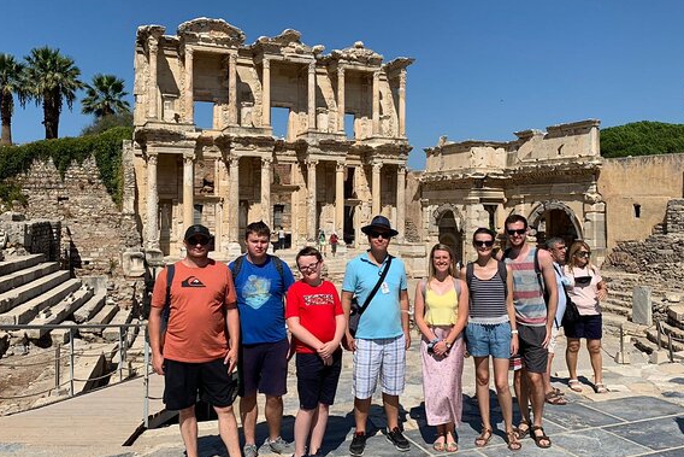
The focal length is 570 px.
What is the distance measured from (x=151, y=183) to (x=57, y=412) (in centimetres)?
2028

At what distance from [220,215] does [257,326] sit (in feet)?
79.7

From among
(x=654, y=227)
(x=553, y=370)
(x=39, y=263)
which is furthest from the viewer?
(x=654, y=227)

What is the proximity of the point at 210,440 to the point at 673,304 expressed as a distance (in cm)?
1771

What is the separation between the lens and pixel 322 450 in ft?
16.6

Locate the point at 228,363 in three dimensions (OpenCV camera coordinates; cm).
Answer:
(-92, 108, 459)

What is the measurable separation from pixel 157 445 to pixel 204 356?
134 cm

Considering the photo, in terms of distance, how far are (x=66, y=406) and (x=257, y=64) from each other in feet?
79.7

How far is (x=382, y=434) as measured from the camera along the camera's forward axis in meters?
5.45

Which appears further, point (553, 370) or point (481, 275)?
point (553, 370)

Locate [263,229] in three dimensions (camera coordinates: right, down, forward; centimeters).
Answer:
(-68, 1, 491)

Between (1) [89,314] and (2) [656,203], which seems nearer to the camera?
(1) [89,314]

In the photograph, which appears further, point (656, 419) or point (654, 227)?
point (654, 227)

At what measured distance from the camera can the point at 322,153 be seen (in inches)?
1132

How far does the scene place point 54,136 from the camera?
33683mm

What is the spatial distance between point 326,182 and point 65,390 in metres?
23.2

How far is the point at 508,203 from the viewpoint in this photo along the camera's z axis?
30035 mm

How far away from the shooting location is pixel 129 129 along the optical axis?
29.0 meters

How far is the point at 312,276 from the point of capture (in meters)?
4.78

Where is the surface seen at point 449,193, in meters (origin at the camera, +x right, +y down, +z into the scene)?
(6.15, -1.99, 32.23)

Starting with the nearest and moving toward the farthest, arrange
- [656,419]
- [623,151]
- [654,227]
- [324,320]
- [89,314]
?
[324,320], [656,419], [89,314], [654,227], [623,151]

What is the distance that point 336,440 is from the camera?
5.31 meters

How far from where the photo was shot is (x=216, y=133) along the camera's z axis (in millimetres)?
27893
